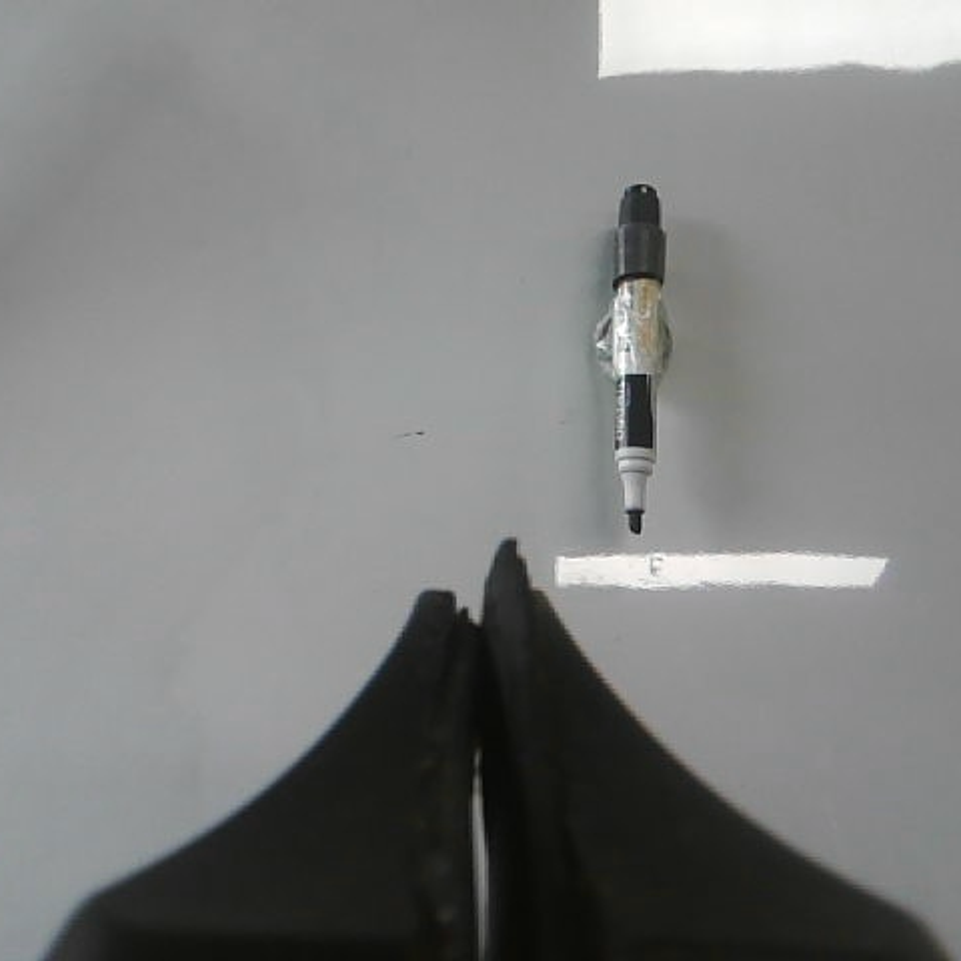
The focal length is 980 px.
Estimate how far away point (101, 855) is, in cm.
35.1
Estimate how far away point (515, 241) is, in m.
0.401
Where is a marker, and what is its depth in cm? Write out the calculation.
Position in the image: (633, 339)
Opposite edges: (633, 187), (633, 531)
Size in the image = 531 − 187 = 344 px
Physical size ≈ 13.6 cm
Distance = focal length × physical size ÷ size in the image = 980 × 13.6 ÷ 344 = 38.7 cm
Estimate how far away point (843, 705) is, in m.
0.361
